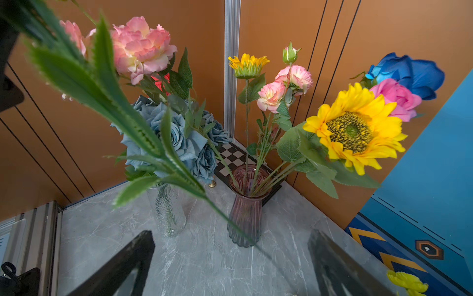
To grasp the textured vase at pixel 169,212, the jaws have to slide left.
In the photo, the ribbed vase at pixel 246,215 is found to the right of the gripper.
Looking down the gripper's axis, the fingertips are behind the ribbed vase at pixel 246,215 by 22.6 centimetres.
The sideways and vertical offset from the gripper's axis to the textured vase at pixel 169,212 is 16.7 centimetres left and 25.8 centimetres down.
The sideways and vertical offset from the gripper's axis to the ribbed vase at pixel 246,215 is 3.4 centimetres right and 23.6 centimetres down.
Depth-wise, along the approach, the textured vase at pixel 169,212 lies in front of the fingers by 25.4 centimetres.
